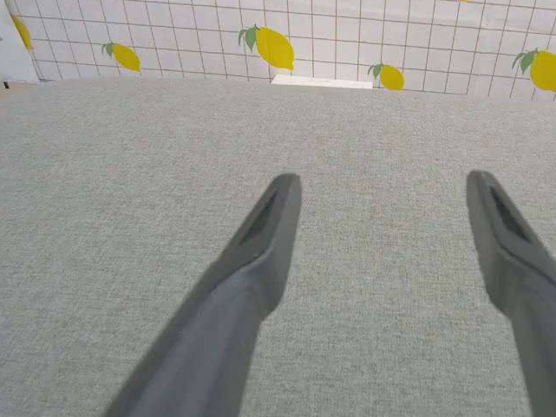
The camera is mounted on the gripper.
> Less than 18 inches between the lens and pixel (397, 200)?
Yes.
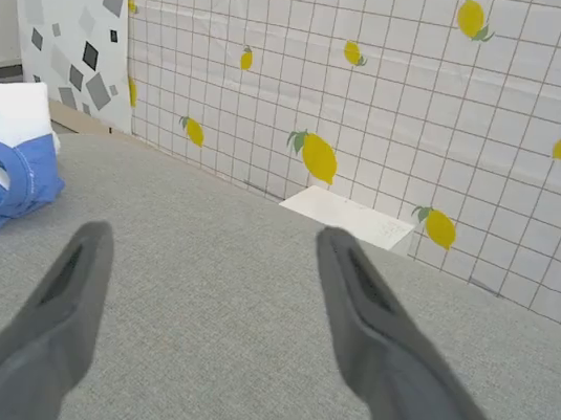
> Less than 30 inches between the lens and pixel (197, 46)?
No.
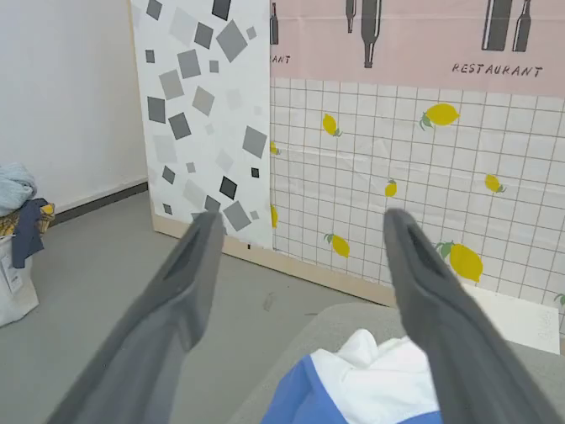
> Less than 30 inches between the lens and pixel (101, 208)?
No.
